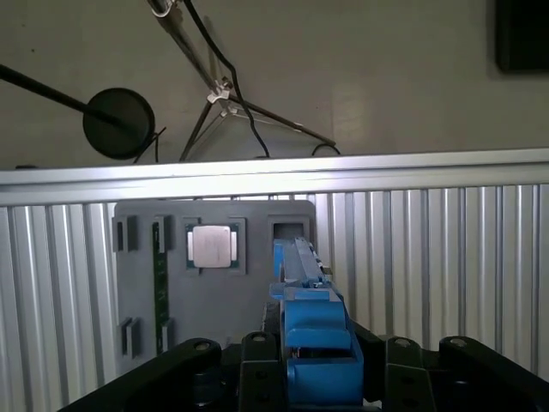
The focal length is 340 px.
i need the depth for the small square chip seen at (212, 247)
I'd estimate 34.1 centimetres.
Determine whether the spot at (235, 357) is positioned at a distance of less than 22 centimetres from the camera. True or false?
true
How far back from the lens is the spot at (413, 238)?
36.3 centimetres or so.
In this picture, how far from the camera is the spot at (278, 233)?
About 34.6 centimetres.
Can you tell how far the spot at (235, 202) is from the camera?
I'd say 34.8 centimetres.
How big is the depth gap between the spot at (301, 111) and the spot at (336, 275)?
The gap is 78.4 centimetres.
